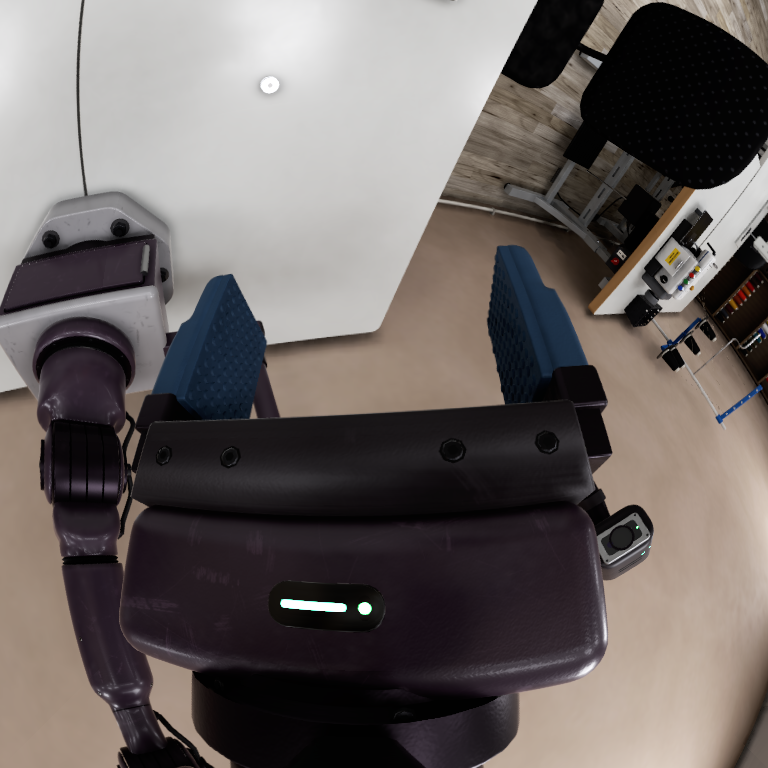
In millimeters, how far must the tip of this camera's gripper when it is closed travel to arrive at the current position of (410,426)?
73

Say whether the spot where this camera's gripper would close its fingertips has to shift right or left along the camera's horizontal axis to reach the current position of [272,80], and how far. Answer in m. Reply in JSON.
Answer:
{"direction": "left", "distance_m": 0.122}

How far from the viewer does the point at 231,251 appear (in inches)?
19.83

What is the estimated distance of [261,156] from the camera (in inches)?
15.59

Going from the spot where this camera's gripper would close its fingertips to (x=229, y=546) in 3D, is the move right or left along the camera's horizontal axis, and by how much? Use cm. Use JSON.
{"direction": "left", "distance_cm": 2.1}

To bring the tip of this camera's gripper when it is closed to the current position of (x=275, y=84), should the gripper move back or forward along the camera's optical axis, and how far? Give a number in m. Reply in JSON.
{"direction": "forward", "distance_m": 0.184}

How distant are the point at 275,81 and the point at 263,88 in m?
0.016

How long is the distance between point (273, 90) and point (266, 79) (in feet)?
0.058

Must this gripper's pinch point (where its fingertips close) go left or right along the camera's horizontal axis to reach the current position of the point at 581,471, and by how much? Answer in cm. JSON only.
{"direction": "right", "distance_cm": 4.2}

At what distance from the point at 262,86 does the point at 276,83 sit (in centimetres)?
1.7

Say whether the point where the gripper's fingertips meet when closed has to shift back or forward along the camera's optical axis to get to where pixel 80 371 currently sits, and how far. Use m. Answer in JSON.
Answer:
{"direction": "forward", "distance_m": 0.142}

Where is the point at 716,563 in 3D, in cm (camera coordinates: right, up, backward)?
(118.0, -63.7, -80.1)

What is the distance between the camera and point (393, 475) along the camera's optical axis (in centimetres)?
6.2

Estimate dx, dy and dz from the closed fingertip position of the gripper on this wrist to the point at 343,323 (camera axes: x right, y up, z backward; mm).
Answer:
(-80, 98, -644)

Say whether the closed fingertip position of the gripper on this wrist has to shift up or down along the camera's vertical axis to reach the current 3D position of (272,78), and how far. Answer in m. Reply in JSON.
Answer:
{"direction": "up", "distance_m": 0.319}

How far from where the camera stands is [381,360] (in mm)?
828

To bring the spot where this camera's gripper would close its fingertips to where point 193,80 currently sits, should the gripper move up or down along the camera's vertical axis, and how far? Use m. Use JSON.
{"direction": "up", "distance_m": 0.309}

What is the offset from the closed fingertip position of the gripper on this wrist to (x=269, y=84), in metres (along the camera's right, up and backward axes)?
(-0.126, 0.315, -0.182)

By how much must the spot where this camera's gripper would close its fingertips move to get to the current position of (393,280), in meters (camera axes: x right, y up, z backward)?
(0.025, 0.178, -0.591)

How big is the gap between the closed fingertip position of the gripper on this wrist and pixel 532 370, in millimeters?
66
